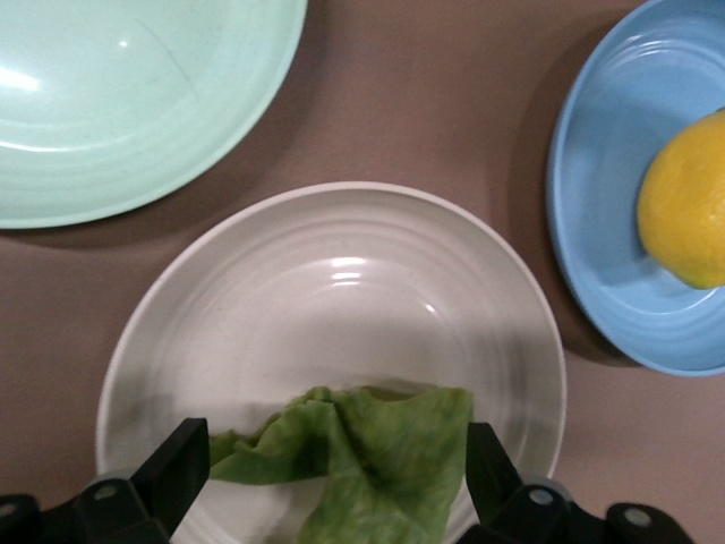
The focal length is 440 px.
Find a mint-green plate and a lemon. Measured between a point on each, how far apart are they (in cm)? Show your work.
Mint-green plate: at (127, 95), depth: about 16.4 cm
Lemon: at (681, 204), depth: about 20.2 cm
Offset across the image: about 23.9 cm
Depth offset = 20.2 - 16.4 = 3.8 cm
Total distance = sqrt(offset across the image^2 + depth offset^2) = sqrt(23.9^2 + 3.8^2) = 24.2 cm
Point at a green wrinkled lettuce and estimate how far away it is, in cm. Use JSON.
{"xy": [391, 456], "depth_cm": 18.1}
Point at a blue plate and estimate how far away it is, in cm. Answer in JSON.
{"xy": [653, 76], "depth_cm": 23.0}
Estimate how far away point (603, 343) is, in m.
0.242
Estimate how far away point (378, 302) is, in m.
0.201
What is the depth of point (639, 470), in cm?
25.6
